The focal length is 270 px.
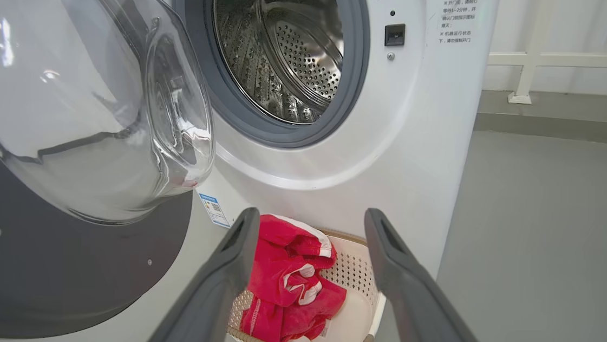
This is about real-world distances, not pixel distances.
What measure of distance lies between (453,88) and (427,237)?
0.760 ft

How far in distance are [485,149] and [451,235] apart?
0.420 m

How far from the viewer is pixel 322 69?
691 millimetres

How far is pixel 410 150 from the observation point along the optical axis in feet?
1.135

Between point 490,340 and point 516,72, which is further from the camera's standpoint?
point 516,72

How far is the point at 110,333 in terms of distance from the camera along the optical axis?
1.782 feet

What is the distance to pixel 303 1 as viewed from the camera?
633mm

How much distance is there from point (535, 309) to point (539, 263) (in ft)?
0.364

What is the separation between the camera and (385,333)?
0.454m

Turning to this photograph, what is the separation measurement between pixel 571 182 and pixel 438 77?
69.4 centimetres

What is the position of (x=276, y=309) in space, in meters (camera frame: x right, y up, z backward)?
(-0.041, -0.209, -0.402)

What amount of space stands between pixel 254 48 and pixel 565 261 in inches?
31.89

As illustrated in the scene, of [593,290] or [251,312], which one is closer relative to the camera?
[251,312]

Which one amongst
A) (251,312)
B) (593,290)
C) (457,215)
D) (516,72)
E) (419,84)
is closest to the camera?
(419,84)

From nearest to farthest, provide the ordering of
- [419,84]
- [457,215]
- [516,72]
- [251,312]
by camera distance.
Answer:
[419,84], [251,312], [457,215], [516,72]

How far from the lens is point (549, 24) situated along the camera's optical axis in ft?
2.676

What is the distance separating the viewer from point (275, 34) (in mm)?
670

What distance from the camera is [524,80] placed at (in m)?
0.901

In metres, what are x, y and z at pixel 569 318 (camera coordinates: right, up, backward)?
(0.444, -0.247, -0.427)

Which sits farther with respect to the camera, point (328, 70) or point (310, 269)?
point (328, 70)

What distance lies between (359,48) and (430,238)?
294mm

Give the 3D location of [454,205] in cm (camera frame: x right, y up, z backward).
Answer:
(20.3, -4.7, -36.0)

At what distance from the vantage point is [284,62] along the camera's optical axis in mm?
701
